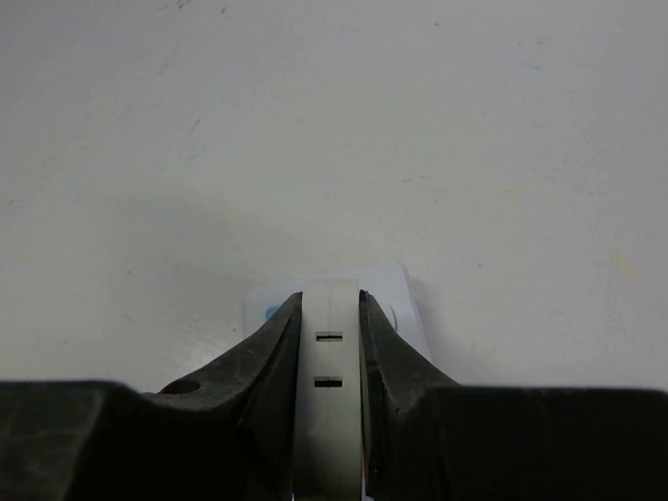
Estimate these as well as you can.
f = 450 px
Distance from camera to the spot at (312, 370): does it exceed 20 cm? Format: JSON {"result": false}
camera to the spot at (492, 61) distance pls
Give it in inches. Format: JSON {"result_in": 12.5}
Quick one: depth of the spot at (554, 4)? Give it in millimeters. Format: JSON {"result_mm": 345}
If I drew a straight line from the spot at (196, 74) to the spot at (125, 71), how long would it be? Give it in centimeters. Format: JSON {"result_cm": 6.8}
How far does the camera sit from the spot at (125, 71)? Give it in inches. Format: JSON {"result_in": 15.0}
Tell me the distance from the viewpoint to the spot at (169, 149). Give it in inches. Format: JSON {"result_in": 12.5}
